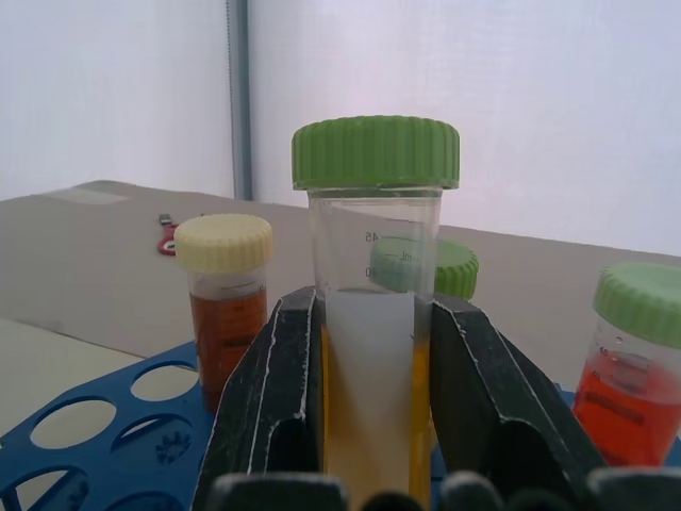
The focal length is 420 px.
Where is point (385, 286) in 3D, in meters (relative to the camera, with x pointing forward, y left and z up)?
(0.078, -0.009, -0.006)

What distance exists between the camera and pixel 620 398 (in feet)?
0.416

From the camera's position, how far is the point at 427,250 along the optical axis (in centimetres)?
7.9

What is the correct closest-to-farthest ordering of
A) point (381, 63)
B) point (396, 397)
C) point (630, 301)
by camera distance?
point (396, 397) → point (630, 301) → point (381, 63)

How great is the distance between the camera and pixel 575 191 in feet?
2.459

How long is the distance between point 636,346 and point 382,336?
8.6cm

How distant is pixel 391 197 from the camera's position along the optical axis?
2.94 inches

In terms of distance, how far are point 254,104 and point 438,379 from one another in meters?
0.911

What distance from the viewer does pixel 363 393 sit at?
0.082 metres

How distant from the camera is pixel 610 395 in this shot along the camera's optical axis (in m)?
0.129

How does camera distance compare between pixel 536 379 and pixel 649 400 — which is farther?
pixel 649 400

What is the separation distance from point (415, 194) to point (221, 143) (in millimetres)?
917

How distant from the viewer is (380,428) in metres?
0.084

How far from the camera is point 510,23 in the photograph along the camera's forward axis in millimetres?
702

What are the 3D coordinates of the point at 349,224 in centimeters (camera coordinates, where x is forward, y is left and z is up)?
(7.8, -0.3, 0.6)

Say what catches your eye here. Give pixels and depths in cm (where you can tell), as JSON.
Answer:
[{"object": "clear test tube", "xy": [372, 240]}, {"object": "cream-capped amber tube", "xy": [222, 298], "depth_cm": 14.3}, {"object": "green-capped red tube", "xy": [627, 368], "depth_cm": 12.3}]

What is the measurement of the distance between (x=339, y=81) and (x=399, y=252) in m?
0.829

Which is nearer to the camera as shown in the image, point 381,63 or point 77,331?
point 77,331
